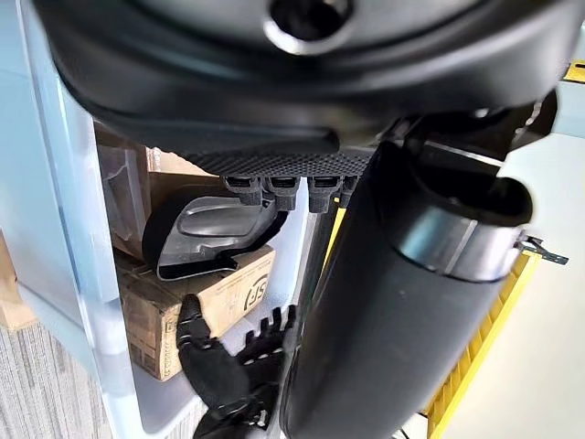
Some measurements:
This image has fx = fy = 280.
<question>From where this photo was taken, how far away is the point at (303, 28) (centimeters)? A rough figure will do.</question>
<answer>4 centimeters</answer>
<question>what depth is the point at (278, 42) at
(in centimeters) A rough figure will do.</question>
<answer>4 centimeters</answer>
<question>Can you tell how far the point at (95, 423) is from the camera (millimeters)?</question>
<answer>761 millimeters</answer>
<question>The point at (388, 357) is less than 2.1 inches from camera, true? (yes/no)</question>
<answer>no</answer>
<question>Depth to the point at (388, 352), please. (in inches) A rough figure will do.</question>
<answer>3 inches</answer>
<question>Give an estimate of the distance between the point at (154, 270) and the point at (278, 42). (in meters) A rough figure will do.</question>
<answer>0.34 meters</answer>
